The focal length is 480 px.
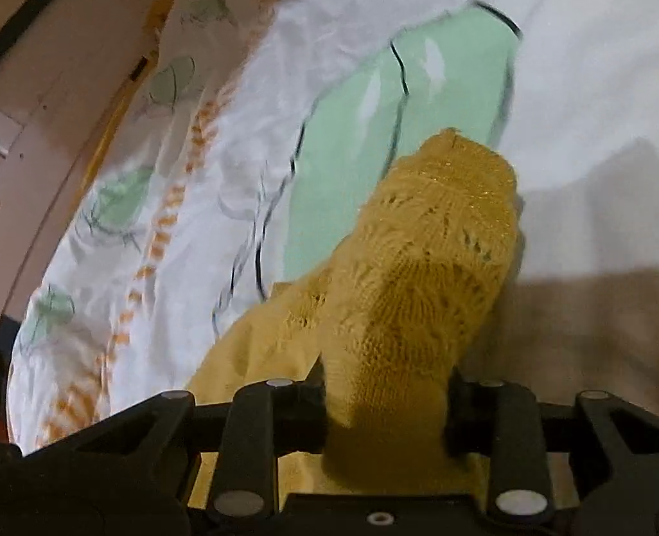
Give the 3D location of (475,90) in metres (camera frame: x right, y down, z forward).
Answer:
(0.076, -0.094, 0.233)

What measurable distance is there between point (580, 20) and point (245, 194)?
32.2cm

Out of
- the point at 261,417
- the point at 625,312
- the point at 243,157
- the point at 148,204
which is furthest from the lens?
the point at 148,204

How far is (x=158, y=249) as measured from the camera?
565mm

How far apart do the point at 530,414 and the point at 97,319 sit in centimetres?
65.3

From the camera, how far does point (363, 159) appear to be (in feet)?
0.968

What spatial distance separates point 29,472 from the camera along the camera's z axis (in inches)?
2.29

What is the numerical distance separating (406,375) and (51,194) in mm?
1054

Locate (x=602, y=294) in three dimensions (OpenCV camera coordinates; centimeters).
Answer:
(8.4, 0.9, 13.1)

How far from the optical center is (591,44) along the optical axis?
0.573 ft

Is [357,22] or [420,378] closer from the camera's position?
[420,378]

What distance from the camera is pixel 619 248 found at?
13.3 cm

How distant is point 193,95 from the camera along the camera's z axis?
751 millimetres

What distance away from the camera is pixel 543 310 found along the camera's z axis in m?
0.146

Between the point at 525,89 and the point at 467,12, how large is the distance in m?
0.090

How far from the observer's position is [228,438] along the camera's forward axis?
0.249 ft

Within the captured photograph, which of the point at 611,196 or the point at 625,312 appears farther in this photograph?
the point at 611,196

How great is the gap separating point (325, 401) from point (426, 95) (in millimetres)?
230

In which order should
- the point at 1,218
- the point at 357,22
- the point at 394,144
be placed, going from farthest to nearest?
1. the point at 1,218
2. the point at 357,22
3. the point at 394,144

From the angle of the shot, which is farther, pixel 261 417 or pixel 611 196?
pixel 611 196

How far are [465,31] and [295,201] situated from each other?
0.168 m

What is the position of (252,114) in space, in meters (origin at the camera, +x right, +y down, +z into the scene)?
(-0.093, -0.177, 0.536)

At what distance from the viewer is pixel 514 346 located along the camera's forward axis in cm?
14.9
